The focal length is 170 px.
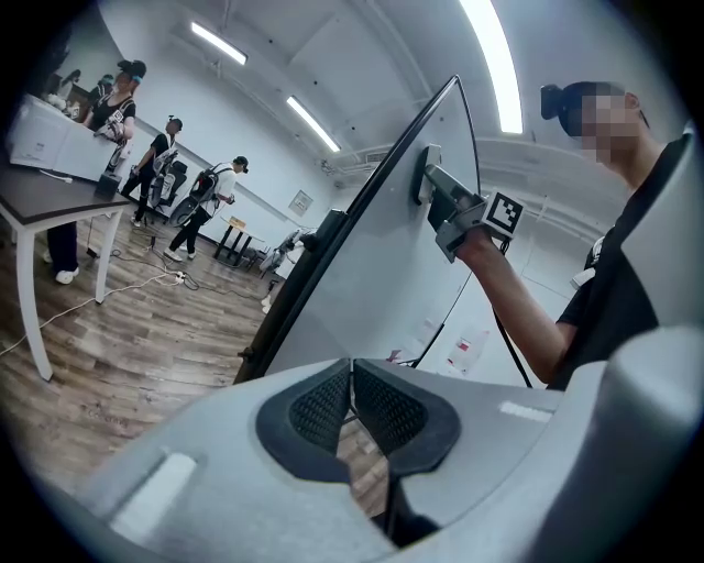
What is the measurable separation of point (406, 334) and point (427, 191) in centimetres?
61.0

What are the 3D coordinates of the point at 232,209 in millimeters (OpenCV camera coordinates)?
(-2698, -1572, 3066)

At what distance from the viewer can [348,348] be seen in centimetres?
42.7

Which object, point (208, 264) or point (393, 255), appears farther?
point (208, 264)

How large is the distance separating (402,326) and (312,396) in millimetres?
604

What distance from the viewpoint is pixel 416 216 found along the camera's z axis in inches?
14.74

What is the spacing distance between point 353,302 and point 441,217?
262 millimetres

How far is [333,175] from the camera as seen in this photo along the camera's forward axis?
4016 mm

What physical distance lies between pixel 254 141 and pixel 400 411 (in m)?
4.61

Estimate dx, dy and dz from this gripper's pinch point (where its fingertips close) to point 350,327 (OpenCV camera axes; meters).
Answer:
(-0.016, 0.061, 0.280)

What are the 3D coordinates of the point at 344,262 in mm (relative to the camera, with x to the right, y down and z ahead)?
(-16, -31, 290)

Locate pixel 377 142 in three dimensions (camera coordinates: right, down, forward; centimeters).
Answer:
(44.8, -255.4, 255.0)

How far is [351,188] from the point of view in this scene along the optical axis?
413.7 cm

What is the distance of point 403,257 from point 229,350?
1.71m

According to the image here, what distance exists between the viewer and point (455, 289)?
1.06m

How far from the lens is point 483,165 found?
1746mm

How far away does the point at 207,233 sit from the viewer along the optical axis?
2943mm

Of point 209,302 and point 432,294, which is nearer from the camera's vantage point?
point 432,294

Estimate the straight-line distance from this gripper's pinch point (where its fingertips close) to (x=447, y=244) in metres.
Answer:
0.26

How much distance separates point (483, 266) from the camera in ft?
0.79

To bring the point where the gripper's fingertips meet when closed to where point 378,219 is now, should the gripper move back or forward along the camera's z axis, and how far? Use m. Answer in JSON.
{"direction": "forward", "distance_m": 0.189}

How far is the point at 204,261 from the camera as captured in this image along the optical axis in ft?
7.82

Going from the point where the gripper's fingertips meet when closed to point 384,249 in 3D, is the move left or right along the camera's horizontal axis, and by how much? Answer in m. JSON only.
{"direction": "right", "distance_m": 0.058}

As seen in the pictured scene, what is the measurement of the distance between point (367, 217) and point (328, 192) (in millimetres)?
4679

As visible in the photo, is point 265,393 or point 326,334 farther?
point 326,334

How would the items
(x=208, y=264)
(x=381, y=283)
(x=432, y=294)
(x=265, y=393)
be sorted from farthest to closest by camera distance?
1. (x=208, y=264)
2. (x=432, y=294)
3. (x=381, y=283)
4. (x=265, y=393)

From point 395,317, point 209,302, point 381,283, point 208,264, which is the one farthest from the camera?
point 208,264
